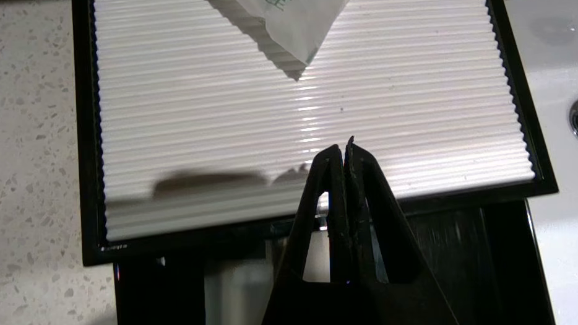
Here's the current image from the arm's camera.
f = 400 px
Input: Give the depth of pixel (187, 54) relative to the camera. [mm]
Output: The camera is 194mm from pixel (187, 54).
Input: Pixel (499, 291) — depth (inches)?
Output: It's about 8.6in away.
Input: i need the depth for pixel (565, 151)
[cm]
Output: I'd say 41.5cm.
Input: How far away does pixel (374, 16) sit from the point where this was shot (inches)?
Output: Around 8.3in.
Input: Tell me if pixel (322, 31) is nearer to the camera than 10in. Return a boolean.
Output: True
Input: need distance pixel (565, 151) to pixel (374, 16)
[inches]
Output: Just about 13.0in.
